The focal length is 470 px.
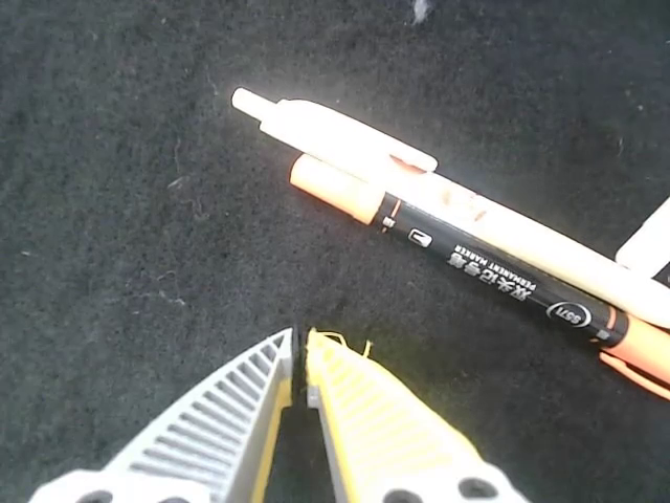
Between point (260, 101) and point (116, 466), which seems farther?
point (260, 101)

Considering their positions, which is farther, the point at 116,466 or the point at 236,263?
the point at 236,263

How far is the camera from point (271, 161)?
0.150 metres

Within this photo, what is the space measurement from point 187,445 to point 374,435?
0.035m

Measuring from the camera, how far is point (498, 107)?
153 mm

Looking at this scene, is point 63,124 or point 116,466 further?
point 63,124

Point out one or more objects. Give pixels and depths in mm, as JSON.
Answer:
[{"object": "pen", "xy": [345, 137], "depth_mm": 140}, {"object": "marker", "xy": [492, 277], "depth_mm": 140}]

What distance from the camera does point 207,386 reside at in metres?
0.107

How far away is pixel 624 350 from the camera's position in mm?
138

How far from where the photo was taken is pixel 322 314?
14.6cm

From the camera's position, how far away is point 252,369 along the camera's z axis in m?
0.115

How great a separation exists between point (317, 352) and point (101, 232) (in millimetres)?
78

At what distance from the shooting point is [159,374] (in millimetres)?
143

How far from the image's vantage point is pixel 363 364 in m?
0.117

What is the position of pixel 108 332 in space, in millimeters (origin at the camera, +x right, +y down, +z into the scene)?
(-65, 26, 144)

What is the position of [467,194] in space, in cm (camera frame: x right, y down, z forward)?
(4.2, -1.5, 13.9)

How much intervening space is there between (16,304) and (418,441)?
0.410 feet

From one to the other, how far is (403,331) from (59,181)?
116 mm
